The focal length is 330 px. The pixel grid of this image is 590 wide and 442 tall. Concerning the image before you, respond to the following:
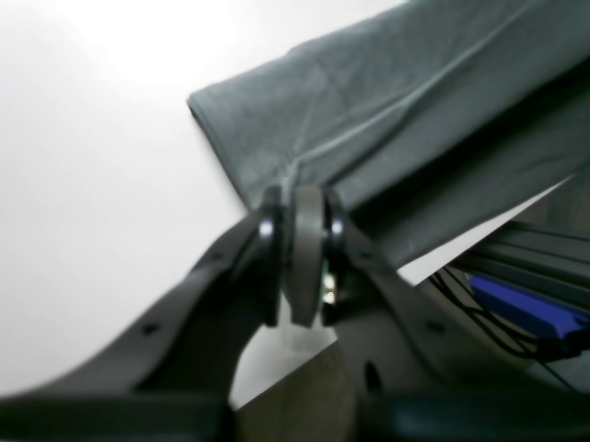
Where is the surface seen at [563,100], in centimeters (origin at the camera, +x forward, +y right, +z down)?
(25.6, 20.9, -9.3)

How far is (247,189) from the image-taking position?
0.18 m

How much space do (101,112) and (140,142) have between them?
2.5cm

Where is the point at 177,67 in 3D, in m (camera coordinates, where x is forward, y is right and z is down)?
(0.189, -0.066, -0.087)

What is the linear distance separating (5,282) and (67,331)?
0.140 feet

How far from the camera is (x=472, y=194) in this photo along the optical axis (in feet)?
0.78

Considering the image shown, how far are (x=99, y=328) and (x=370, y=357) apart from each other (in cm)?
18.3

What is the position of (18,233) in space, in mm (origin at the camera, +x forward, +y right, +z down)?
(182, -151, 7)

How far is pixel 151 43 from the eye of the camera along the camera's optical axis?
0.18 meters

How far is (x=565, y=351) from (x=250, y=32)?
431mm

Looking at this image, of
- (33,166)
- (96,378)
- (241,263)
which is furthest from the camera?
(33,166)

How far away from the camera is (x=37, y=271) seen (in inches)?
7.34

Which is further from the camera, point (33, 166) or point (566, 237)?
point (566, 237)

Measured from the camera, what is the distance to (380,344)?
73 millimetres

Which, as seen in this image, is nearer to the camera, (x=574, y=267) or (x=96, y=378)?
(x=96, y=378)

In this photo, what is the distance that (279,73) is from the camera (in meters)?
0.19

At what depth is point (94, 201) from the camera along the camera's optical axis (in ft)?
0.62

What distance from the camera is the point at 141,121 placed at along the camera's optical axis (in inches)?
7.41

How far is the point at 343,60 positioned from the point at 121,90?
0.411 ft

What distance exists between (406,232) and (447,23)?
0.445 feet

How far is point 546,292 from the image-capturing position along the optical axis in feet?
1.17

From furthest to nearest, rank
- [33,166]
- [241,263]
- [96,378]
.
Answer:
[33,166]
[241,263]
[96,378]

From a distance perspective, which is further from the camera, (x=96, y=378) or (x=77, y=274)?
(x=77, y=274)
